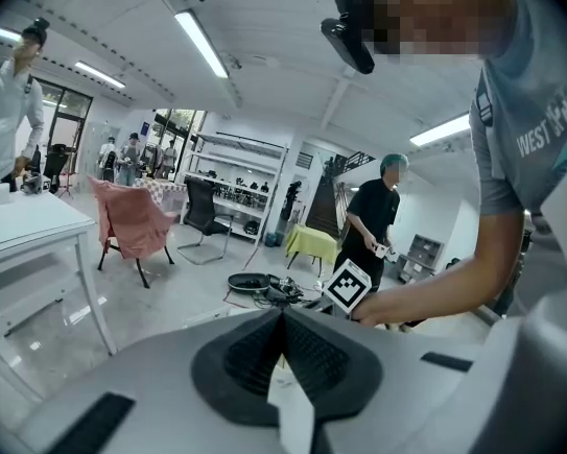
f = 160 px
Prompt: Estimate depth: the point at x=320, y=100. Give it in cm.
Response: 226.8

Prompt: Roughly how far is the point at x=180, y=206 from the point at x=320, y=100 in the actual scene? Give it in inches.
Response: 130.6

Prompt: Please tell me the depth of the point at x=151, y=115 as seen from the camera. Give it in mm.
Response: 3647

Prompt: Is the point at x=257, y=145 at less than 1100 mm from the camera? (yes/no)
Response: No.

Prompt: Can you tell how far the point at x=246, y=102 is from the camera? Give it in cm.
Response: 287.9

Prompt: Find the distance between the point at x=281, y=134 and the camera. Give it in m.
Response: 5.833

